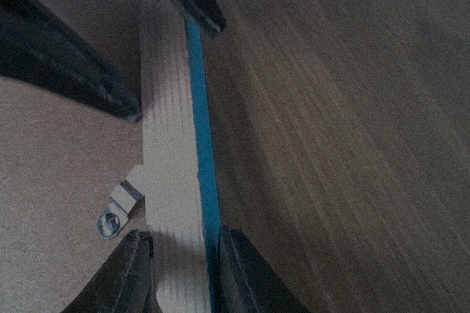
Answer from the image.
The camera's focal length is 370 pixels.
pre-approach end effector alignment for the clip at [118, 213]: Left by 2.0 cm; up by 0.1 cm
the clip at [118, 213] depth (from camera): 10.8 cm
